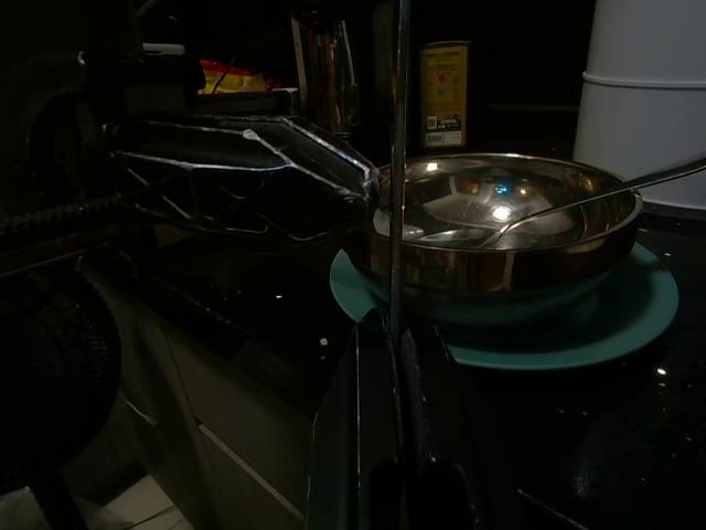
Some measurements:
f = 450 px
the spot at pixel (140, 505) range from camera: 34.4in
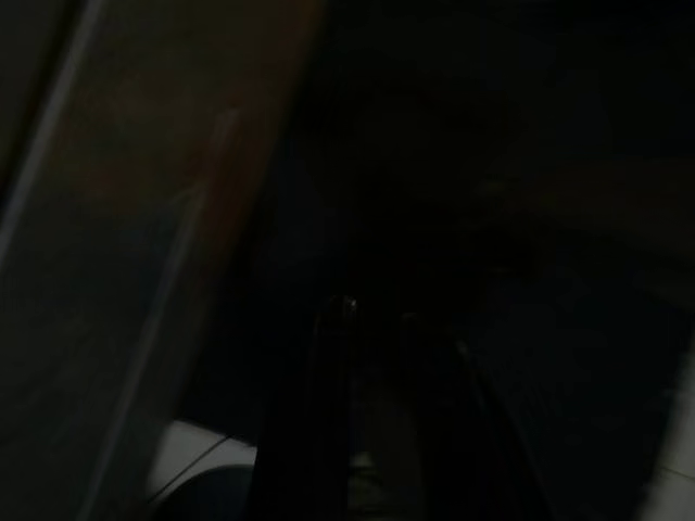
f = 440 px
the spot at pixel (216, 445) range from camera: 29.9in
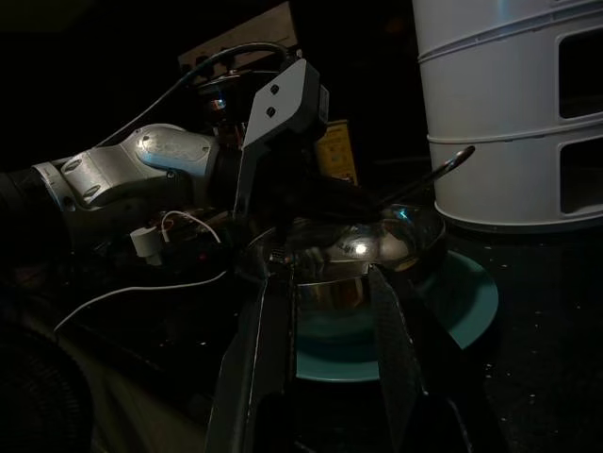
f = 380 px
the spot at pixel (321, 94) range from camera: 9.5in
